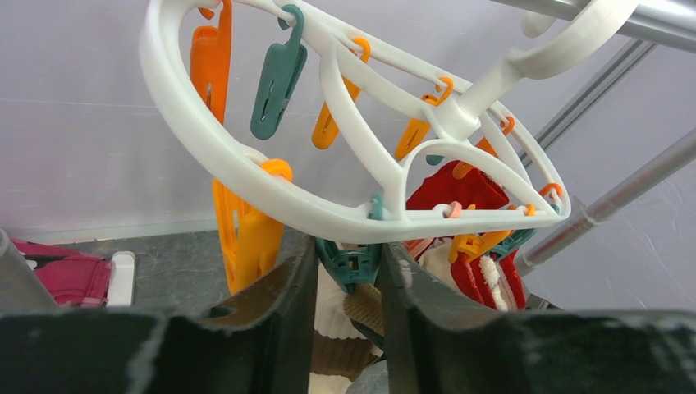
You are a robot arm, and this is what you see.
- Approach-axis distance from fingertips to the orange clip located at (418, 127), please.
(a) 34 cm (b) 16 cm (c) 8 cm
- (c) 8 cm
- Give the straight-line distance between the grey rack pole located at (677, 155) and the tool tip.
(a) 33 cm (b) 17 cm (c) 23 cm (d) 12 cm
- (a) 33 cm
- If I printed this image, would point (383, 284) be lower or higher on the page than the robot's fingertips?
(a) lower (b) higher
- (a) lower
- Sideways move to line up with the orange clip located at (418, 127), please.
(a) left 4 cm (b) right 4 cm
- (b) right 4 cm
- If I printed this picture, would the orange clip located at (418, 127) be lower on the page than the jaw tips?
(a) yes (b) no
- (b) no
